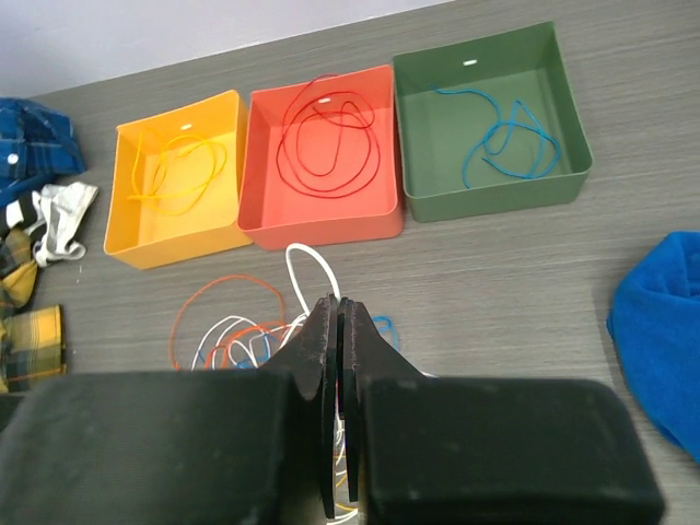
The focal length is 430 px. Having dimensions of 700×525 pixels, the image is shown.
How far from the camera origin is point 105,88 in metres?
0.74

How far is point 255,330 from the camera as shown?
48.8 centimetres

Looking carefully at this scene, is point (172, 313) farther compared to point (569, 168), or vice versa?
point (172, 313)

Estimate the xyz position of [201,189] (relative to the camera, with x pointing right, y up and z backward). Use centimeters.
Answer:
(-20.6, 9.9, -58.8)

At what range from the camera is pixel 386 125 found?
0.55 m

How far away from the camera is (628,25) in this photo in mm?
519

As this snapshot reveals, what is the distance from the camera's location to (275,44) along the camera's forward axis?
66.9cm

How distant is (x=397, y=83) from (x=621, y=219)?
0.30m

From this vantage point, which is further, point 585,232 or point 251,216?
point 251,216

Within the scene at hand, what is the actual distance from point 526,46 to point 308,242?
1.123ft

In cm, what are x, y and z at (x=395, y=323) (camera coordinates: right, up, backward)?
(4.6, -6.4, -45.1)

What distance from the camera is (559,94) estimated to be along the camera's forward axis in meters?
0.48

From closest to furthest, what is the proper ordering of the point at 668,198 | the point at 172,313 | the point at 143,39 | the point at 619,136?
the point at 668,198
the point at 619,136
the point at 172,313
the point at 143,39

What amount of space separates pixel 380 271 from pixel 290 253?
11.4cm

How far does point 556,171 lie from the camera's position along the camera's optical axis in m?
0.47

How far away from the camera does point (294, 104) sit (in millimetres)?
556

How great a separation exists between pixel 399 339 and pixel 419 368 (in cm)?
36.3
